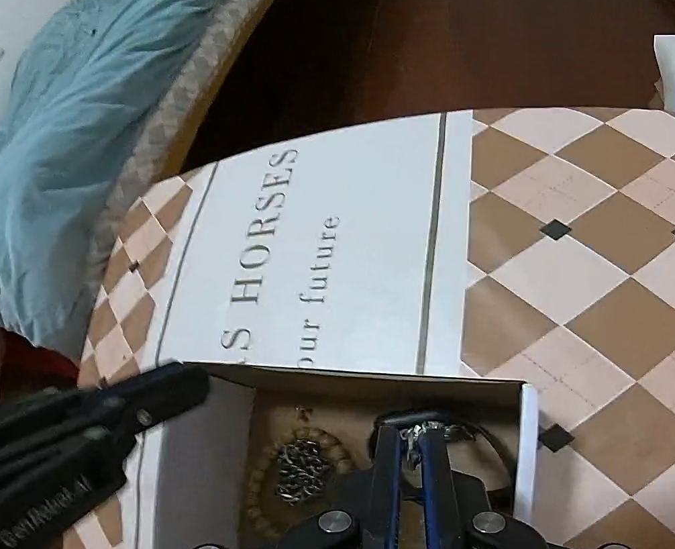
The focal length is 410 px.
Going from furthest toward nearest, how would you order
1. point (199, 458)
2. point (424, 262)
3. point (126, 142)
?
point (126, 142), point (424, 262), point (199, 458)

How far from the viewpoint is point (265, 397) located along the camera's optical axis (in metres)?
0.256

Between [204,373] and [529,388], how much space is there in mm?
131

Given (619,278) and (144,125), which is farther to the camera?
(144,125)

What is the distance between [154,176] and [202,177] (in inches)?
8.73

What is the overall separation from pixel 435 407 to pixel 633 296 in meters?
0.126

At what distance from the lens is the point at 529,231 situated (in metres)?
0.227

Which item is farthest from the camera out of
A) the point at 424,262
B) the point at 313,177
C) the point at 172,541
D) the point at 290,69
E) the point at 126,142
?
the point at 290,69

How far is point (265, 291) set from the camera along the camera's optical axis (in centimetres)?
29.7

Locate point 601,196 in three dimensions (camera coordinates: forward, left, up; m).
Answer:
(0.214, -0.158, 0.054)

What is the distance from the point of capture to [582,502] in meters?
0.152

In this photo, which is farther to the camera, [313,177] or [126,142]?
[126,142]

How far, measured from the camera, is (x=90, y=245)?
479 millimetres

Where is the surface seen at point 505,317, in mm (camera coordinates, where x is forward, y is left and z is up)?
(212, -91, -22)

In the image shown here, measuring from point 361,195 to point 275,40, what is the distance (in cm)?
151.0

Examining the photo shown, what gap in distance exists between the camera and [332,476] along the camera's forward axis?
0.213m

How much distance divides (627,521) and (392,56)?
1.243m

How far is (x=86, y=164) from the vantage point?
461mm

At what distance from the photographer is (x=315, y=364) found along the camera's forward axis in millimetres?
253

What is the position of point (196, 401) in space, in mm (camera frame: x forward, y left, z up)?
(164, 62, -51)

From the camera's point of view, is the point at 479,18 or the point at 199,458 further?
the point at 479,18

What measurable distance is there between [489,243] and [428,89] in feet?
2.912

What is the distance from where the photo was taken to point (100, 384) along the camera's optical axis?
355 millimetres
